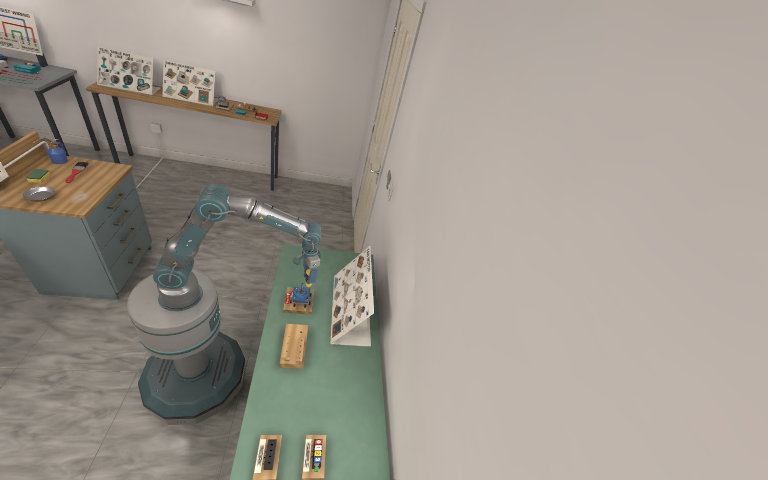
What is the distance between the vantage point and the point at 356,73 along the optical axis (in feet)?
10.419

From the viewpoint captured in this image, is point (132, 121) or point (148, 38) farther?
point (132, 121)

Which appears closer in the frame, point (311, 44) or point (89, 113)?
point (311, 44)

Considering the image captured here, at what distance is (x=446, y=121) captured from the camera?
1.134 meters

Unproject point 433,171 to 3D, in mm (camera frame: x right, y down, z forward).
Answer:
(180, -250, 1203)

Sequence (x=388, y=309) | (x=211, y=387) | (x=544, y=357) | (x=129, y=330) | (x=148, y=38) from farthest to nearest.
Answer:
(x=148, y=38), (x=129, y=330), (x=211, y=387), (x=388, y=309), (x=544, y=357)

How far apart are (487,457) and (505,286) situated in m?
0.347

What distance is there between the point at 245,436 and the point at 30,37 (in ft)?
12.254

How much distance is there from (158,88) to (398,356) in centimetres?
331.9

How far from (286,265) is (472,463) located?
4.516ft

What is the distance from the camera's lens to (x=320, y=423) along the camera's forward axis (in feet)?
4.200

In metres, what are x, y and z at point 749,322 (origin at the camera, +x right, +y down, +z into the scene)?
(0.333, 0.075, 0.301)

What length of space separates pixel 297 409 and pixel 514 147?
1.217m

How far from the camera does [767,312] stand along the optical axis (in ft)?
0.953

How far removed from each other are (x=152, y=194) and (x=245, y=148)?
1003mm

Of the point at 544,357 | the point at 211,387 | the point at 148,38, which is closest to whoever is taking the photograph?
the point at 544,357

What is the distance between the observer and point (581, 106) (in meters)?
0.534

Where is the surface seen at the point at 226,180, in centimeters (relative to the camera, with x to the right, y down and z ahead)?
(-169.0, -63.8, 354.2)

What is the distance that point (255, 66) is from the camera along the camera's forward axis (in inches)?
120.86

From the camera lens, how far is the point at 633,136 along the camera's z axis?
0.438m

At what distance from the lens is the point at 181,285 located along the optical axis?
4.466ft

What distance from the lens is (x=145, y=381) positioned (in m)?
1.783

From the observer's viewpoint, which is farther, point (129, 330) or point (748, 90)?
point (129, 330)
